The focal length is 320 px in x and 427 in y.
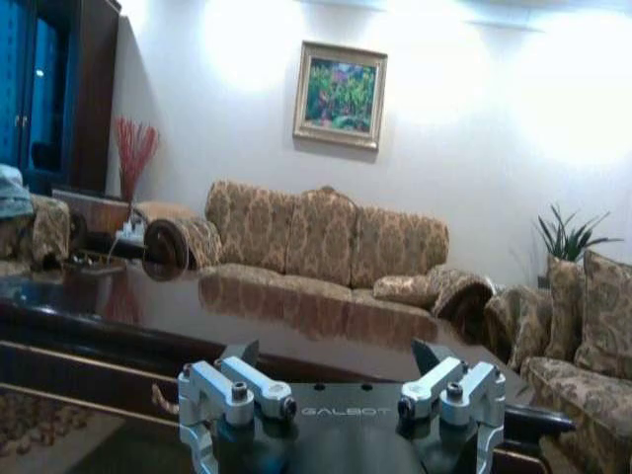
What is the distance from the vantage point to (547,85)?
2.764 meters

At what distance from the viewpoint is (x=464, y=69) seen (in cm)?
281.2

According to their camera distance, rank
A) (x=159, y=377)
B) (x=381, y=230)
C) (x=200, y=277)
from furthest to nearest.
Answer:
(x=381, y=230) → (x=200, y=277) → (x=159, y=377)

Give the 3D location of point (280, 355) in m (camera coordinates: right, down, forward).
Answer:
(-0.103, 0.233, 0.888)

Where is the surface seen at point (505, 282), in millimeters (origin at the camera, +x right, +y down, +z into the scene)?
(1629, 265, 2781)

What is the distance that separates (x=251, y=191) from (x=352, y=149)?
939 mm

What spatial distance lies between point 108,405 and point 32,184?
2.550m

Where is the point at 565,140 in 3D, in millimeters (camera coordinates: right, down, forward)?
(2148, -661, 2763)

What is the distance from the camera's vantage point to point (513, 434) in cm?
84.0

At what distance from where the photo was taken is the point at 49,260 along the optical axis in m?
1.580

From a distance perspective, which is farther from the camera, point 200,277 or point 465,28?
point 465,28

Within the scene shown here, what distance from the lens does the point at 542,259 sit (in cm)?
273.1

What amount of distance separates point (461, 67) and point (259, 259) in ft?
7.074

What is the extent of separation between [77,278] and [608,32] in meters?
3.968

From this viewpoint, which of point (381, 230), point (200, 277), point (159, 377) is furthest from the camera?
point (381, 230)

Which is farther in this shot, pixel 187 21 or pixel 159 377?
pixel 187 21

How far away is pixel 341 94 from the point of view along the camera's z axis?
9.470 ft

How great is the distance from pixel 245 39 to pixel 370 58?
1.160 meters

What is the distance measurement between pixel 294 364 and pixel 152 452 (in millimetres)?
828

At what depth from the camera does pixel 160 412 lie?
0.930 meters

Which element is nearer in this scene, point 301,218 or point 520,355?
point 520,355

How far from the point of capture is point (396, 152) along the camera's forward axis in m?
2.866

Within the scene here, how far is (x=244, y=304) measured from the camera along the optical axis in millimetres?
1291
